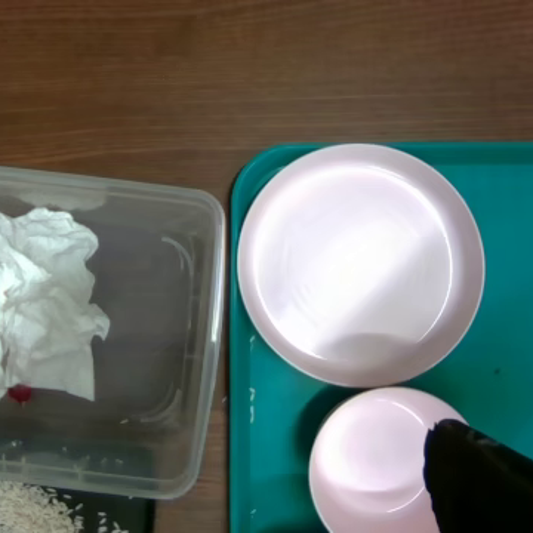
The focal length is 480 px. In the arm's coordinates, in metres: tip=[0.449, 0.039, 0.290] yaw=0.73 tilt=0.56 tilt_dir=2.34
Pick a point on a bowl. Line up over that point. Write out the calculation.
Bowl: pixel (360, 252)
Where the gripper would land: (204, 357)
Gap right in the image ~ 0.124 m
Gap up in the image ~ 0.077 m
Image right, in the arm's axes = (cos(yaw), sin(yaw)) = (cos(0.73), sin(0.73)) = (0.745, 0.667)
Image up, in the arm's axes = (-sin(yaw), cos(yaw)) = (-0.667, 0.745)
Move = gap right * image right + gap up * image up = 0.124 * (0.745, 0.667) + 0.077 * (-0.667, 0.745) = (0.041, 0.140) m
Goal = tip + move = (0.449, 0.039) + (0.041, 0.140) = (0.490, 0.179) m
Length of the move = sqrt(0.041**2 + 0.140**2) = 0.146 m
Already lined up (within 0.02 m)? 0.146 >= 0.02, so no
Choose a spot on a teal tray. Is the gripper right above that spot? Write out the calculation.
Teal tray: pixel (508, 378)
Where the gripper would land: (204, 357)
Gap right in the image ~ 0.237 m
Gap up in the image ~ -0.022 m
Image right, in the arm's axes = (cos(yaw), sin(yaw)) = (cos(0.73), sin(0.73)) = (0.745, 0.667)
Image up, in the arm's axes = (-sin(yaw), cos(yaw)) = (-0.667, 0.745)
Move = gap right * image right + gap up * image up = 0.237 * (0.745, 0.667) + (-0.022) * (-0.667, 0.745) = (0.191, 0.142) m
Goal = tip + move = (0.449, 0.039) + (0.191, 0.142) = (0.640, 0.181) m
Length of the move = sqrt(0.191**2 + 0.142**2) = 0.238 m
Lined up (within 0.02 m)? 0.238 >= 0.02, so no
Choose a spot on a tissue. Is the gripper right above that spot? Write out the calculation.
Tissue: pixel (24, 252)
Where the gripper would land: (204, 357)
Gap right in the image ~ -0.132 m
Gap up in the image ~ 0.070 m
Image right, in the arm's axes = (cos(yaw), sin(yaw)) = (cos(0.73), sin(0.73)) = (0.745, 0.667)
Image up, in the arm's axes = (-sin(yaw), cos(yaw)) = (-0.667, 0.745)
Move = gap right * image right + gap up * image up = -0.132 * (0.745, 0.667) + 0.070 * (-0.667, 0.745) = (-0.145, -0.036) m
Goal = tip + move = (0.449, 0.039) + (-0.145, -0.036) = (0.304, 0.003) m
Length of the move = sqrt((-0.145)**2 + (-0.036)**2) = 0.149 m
Lined up (within 0.02 m)? 0.149 >= 0.02, so no
